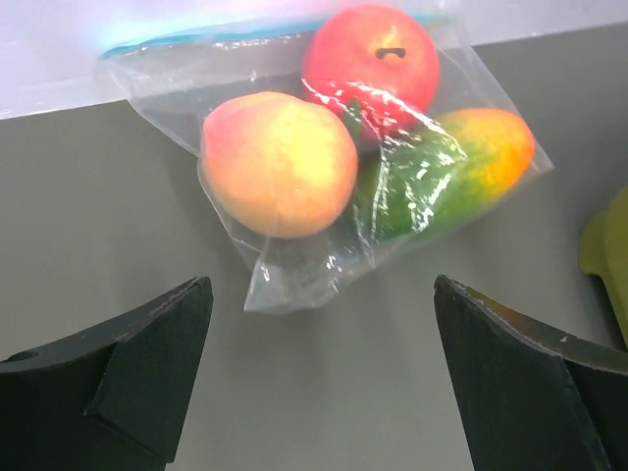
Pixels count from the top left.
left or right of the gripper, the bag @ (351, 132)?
Right.
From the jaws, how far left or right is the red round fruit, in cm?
2.5 centimeters to the right.
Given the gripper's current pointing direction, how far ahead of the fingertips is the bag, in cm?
8.1 centimeters.
